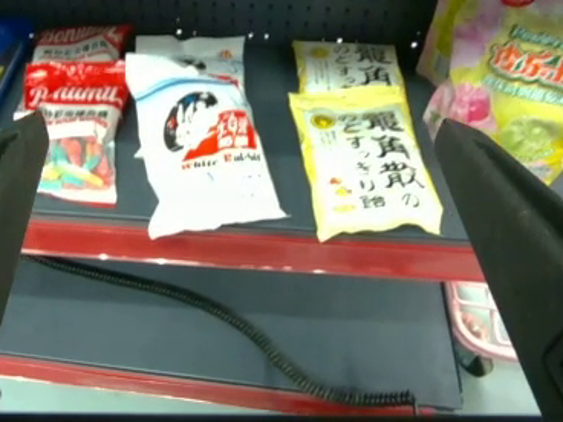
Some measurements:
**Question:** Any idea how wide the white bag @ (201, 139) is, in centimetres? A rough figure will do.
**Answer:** I'd estimate 12 cm.

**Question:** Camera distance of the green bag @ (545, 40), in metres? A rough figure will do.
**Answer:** Roughly 0.45 m.

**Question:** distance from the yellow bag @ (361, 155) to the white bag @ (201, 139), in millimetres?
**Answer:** The distance is about 169 mm.

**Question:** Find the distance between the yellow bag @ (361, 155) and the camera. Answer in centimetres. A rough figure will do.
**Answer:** Maybe 53 cm.

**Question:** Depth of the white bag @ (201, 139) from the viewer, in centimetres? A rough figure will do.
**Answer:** About 52 cm from the camera.

